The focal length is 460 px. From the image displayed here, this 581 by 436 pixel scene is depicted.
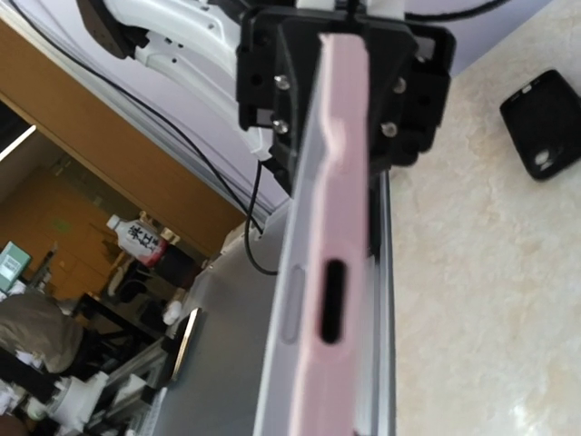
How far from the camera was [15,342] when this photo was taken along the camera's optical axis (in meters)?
2.182

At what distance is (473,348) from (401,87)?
0.223m

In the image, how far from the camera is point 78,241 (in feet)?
16.205

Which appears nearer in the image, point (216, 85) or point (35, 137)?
point (216, 85)

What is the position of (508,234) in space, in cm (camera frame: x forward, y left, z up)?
(36.8, -18.8, -1.4)

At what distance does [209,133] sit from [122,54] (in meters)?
0.335

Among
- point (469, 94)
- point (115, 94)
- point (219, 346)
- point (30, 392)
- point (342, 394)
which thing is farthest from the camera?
point (30, 392)

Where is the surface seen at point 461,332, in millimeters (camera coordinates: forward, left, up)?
(343, -137, -89)

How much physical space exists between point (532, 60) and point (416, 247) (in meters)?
0.276

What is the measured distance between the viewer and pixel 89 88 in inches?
29.85

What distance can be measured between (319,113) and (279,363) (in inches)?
2.59

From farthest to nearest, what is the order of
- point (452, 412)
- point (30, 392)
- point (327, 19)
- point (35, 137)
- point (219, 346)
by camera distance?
point (35, 137) > point (30, 392) > point (219, 346) > point (452, 412) > point (327, 19)

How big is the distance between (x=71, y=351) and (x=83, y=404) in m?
1.820

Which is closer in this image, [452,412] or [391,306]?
[452,412]

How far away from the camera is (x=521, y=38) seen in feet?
1.811

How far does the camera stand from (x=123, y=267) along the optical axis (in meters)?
3.304

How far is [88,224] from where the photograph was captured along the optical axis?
4985 mm

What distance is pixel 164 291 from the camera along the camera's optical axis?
350.5cm

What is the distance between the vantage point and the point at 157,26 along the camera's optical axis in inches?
15.69

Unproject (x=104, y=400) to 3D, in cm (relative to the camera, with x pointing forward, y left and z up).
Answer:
(94.7, 40.2, -40.2)

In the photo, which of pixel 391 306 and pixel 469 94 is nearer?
pixel 391 306

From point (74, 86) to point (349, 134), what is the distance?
160.1 cm

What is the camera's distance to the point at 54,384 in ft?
3.063
